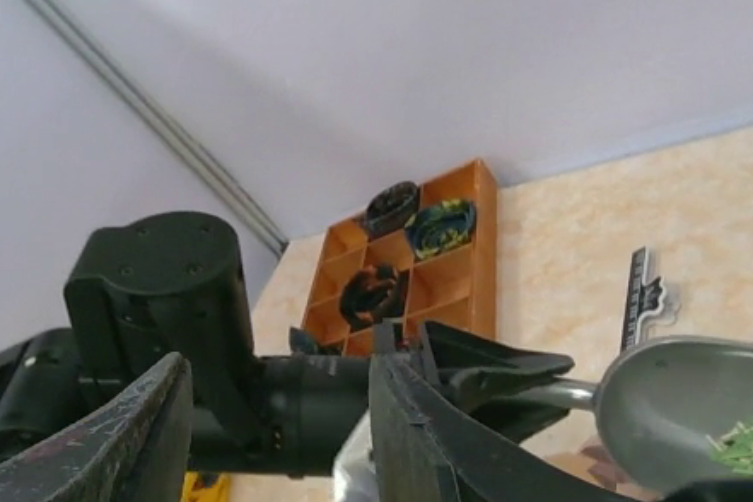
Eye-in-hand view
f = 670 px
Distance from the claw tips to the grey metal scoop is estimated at 0.26 meters.
